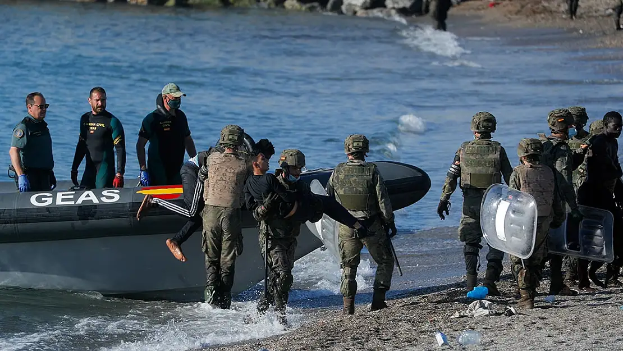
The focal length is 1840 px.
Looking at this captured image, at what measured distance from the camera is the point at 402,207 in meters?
18.1

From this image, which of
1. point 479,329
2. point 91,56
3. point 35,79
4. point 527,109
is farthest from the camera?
point 91,56

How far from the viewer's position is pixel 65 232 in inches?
669

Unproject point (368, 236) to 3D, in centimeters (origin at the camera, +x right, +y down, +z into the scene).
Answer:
(45, 49, 1464)

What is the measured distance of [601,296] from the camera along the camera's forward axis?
14.8m

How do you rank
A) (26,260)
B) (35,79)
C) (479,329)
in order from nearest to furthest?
(479,329)
(26,260)
(35,79)

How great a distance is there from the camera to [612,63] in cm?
4994

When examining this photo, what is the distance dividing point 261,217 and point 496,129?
2076 centimetres

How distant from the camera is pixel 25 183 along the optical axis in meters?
17.1

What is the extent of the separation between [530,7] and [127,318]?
60.0m

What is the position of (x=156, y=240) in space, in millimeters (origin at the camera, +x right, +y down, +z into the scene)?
(-1453, 612, 17297)

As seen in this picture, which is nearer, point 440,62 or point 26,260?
point 26,260

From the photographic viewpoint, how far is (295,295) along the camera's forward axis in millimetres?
18141

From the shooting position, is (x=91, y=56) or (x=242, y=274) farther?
(x=91, y=56)

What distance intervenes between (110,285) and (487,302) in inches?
194

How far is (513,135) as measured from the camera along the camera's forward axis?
109 ft

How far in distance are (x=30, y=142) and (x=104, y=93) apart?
83 centimetres

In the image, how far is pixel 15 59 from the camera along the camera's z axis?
58.4 meters

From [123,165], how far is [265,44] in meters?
51.1

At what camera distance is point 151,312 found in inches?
684

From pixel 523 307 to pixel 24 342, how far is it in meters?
4.41

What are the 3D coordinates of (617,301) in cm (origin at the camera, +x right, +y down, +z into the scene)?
(238, 98, 1433)

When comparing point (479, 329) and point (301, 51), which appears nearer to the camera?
point (479, 329)
